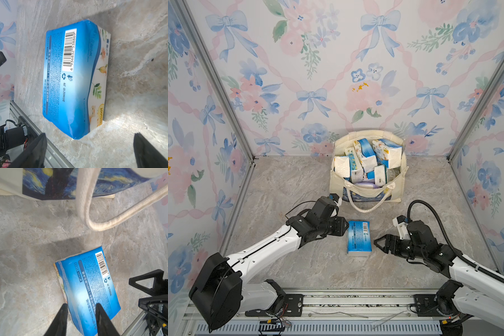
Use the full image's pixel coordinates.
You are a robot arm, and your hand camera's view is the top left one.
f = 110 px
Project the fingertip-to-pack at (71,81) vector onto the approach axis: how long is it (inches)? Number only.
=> 2.4
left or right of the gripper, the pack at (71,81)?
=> left
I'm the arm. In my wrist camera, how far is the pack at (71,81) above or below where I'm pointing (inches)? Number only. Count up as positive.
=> 0.8
